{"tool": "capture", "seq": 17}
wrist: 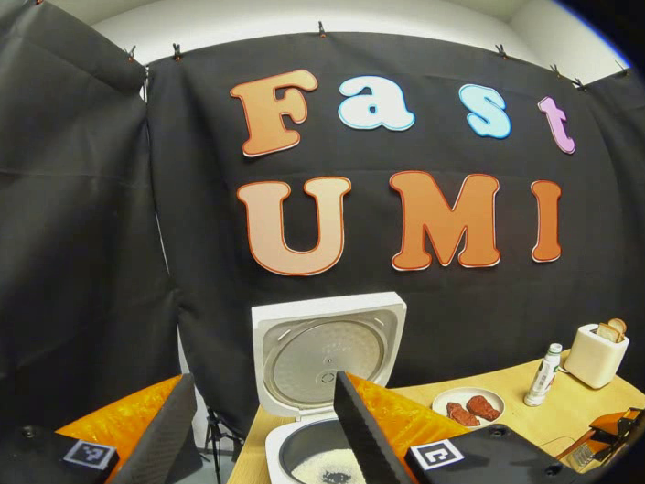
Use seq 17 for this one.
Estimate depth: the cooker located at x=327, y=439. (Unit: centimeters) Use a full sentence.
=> Measured from the camera, the cooker located at x=327, y=439 is 43.9 centimeters away.
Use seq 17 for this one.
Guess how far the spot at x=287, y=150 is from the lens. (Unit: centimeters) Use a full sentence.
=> The picture puts the spot at x=287, y=150 at a depth of 86.0 centimeters.
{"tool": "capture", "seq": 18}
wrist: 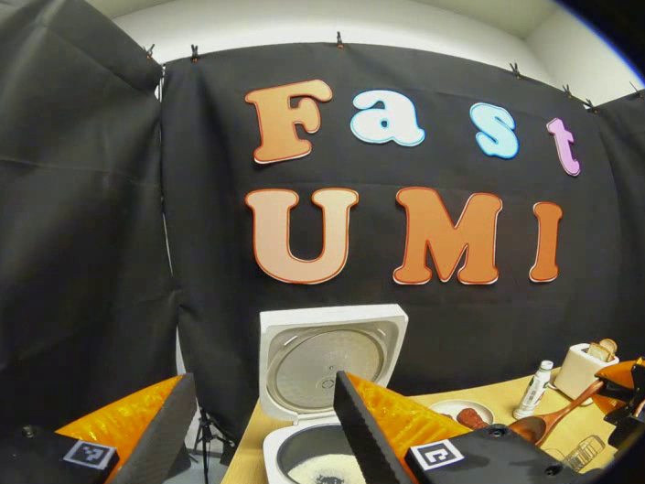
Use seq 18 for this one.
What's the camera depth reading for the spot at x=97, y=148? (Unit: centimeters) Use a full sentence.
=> The depth of the spot at x=97, y=148 is 55.8 centimeters.
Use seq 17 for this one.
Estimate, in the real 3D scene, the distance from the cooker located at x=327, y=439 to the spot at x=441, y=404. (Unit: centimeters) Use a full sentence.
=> The Euclidean distance from the cooker located at x=327, y=439 to the spot at x=441, y=404 measures 37.4 centimeters.
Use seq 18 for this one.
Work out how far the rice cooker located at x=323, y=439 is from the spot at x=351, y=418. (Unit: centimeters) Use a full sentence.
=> The rice cooker located at x=323, y=439 and the spot at x=351, y=418 sit about 47.0 centimeters from each other.
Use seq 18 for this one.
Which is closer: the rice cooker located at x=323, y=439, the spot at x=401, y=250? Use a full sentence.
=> Comparing the rice cooker located at x=323, y=439 and the spot at x=401, y=250, the smaller distance from the camera belongs to the rice cooker located at x=323, y=439.
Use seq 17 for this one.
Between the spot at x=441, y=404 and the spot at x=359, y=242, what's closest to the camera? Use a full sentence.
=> Comparing the spot at x=441, y=404 and the spot at x=359, y=242, the smaller distance from the camera belongs to the spot at x=441, y=404.
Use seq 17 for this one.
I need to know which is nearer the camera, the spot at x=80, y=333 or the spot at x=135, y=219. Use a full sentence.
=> Of the spot at x=80, y=333 and the spot at x=135, y=219, the shallower in depth is the spot at x=80, y=333.
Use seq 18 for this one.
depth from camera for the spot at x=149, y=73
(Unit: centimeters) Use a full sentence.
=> The picture puts the spot at x=149, y=73 at a depth of 76.5 centimeters.
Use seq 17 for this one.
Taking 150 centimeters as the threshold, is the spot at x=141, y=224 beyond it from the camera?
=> no
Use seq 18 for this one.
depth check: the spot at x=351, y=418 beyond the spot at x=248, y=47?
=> no
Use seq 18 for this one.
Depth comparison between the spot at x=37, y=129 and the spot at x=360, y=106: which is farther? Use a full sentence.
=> Of the spot at x=37, y=129 and the spot at x=360, y=106, the one sitting further away is the spot at x=360, y=106.
